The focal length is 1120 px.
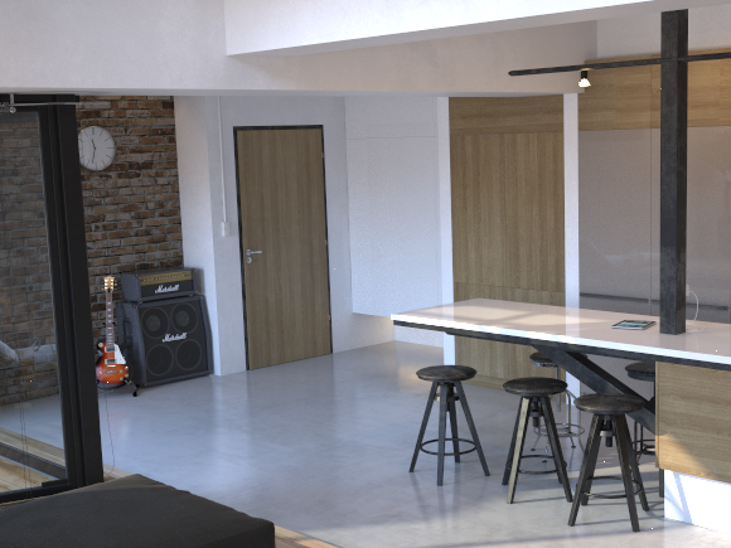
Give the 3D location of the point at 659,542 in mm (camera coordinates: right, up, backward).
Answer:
(1427, -1301, -5333)

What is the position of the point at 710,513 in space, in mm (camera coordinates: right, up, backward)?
(1717, -1192, -5474)

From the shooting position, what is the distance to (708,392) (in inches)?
209

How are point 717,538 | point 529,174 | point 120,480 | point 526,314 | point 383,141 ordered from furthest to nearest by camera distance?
1. point 383,141
2. point 529,174
3. point 526,314
4. point 717,538
5. point 120,480

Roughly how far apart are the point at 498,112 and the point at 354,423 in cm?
256

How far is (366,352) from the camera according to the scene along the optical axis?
10529mm

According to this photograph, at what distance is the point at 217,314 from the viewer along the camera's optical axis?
962 centimetres

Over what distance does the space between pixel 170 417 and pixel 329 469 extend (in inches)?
75.4

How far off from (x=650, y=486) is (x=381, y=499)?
4.97 ft

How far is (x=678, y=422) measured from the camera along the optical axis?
5464mm

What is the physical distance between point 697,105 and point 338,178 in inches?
160

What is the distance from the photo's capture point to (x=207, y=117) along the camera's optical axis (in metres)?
9.44

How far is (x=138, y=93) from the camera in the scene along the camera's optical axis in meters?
5.95

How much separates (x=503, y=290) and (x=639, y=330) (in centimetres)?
258

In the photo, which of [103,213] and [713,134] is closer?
[713,134]

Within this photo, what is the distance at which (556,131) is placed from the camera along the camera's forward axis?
875 centimetres

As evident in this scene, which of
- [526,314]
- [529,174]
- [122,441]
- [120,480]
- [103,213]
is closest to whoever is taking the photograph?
[120,480]

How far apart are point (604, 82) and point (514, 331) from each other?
2.36 m

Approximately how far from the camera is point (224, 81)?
18.9ft

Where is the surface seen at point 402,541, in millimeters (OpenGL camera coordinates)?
(185, -1328, -5503)

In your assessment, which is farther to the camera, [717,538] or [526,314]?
[526,314]

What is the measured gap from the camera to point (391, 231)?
10162 mm

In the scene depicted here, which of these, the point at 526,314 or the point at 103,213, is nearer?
the point at 526,314
